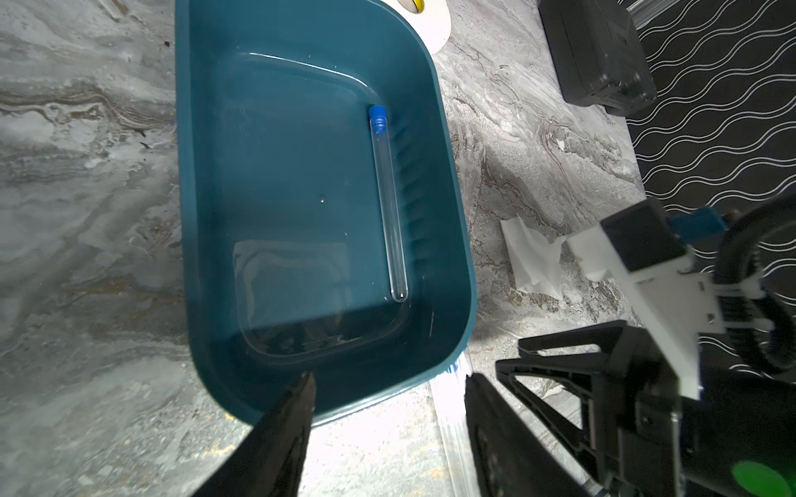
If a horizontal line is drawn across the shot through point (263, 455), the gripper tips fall above it.
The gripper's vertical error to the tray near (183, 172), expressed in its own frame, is 56 mm up.
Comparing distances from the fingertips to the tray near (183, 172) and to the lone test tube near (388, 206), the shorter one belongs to the tray.
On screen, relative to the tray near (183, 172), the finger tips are lower.
